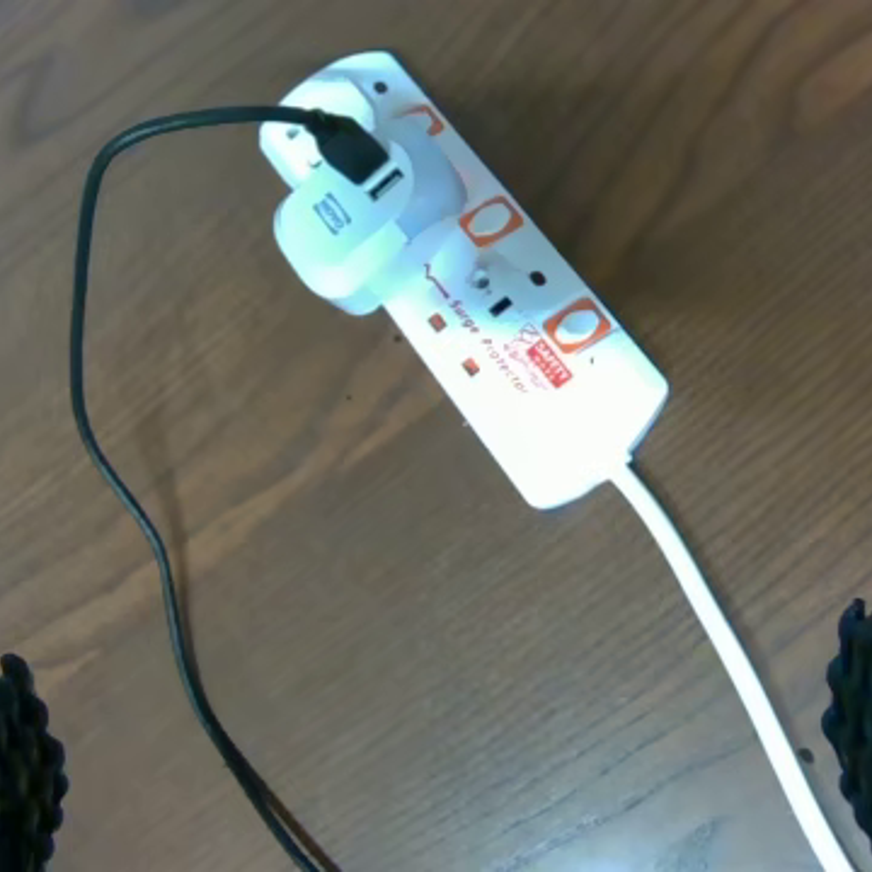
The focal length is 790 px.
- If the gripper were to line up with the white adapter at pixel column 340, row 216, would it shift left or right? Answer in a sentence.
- Compared with the jaws, the white adapter at pixel column 340, row 216 is off to the left.
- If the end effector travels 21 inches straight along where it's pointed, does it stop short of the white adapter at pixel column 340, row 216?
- no
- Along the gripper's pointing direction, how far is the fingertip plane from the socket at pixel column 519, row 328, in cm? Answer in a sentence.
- The remaining forward travel before the fingers are even with the socket at pixel column 519, row 328 is 20.9 centimeters.
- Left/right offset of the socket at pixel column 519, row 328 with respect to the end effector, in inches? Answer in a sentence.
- The TCP must translate sideways to align with the socket at pixel column 519, row 328, by 1.5 inches to the right.
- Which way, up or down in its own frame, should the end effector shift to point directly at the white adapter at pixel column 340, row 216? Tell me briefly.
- Shift up.
